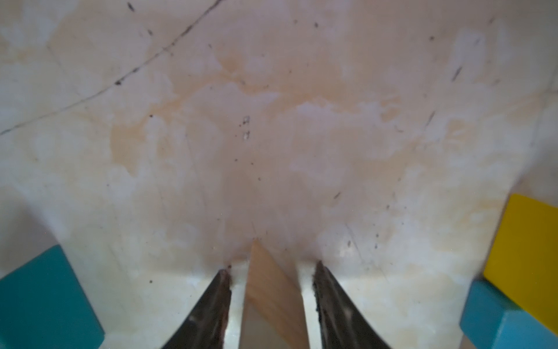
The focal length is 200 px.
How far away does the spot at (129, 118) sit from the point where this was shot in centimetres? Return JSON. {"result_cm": 8.0}
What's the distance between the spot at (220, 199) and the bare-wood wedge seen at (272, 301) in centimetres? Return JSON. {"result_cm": 4.7}
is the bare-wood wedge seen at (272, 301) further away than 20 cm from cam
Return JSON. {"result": false}
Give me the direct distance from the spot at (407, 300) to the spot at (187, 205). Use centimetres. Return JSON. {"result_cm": 11.9}
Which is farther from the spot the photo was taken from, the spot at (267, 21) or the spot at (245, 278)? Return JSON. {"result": "spot at (245, 278)"}
